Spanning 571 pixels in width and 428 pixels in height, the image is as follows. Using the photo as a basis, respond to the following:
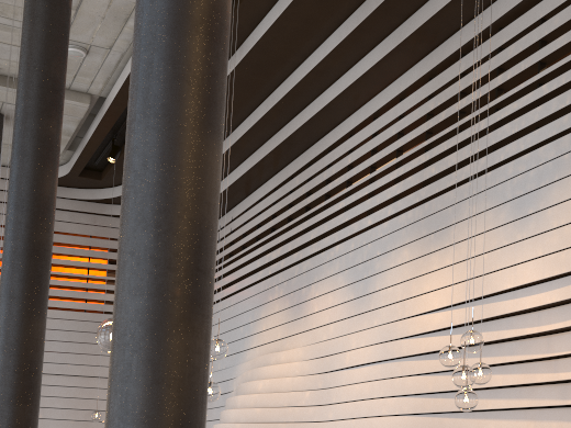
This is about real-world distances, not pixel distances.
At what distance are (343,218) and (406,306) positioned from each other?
1.93 m

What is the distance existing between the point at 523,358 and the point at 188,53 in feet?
15.1

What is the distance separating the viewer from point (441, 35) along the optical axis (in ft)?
30.0

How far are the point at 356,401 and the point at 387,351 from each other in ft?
2.80

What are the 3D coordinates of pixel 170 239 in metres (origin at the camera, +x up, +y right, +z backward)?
(-0.10, -0.42, -3.65)

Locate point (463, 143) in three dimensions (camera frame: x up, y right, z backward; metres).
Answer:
(0.62, 1.57, -8.64)

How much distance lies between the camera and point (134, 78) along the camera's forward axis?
3908mm

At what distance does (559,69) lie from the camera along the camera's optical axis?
7527 millimetres

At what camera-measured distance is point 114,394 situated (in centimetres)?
356

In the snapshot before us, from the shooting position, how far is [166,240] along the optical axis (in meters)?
3.65

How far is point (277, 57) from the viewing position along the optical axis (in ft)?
35.2

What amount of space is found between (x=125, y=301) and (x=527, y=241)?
4468 mm

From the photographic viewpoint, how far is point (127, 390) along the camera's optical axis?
3520mm

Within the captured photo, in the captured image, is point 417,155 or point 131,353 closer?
point 131,353

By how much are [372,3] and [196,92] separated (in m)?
5.69

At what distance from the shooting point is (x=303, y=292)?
11.4 meters

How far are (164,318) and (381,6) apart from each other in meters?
6.10

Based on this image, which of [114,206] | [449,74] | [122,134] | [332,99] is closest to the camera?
[449,74]

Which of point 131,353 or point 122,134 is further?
point 122,134

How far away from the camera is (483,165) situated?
8168 millimetres

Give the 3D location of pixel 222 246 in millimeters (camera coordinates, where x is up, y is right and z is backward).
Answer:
(-508, -967, -15133)

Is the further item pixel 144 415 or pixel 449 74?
pixel 449 74

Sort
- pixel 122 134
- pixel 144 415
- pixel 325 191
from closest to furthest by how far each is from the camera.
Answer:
pixel 144 415 → pixel 325 191 → pixel 122 134
